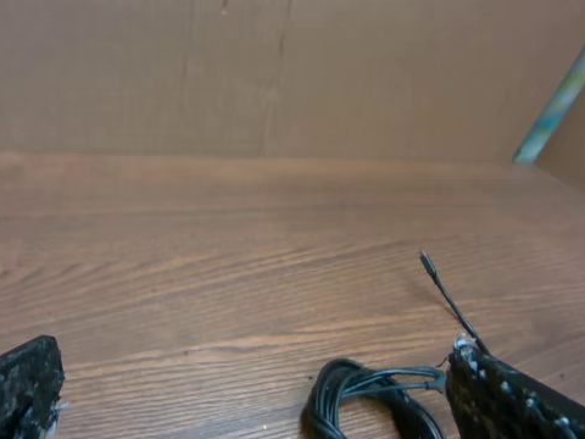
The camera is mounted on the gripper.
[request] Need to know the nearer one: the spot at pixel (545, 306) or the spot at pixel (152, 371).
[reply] The spot at pixel (152, 371).
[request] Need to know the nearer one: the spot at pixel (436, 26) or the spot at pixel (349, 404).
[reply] The spot at pixel (349, 404).
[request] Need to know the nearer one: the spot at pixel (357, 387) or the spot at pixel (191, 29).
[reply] The spot at pixel (357, 387).
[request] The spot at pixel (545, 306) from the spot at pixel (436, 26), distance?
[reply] 49 cm.
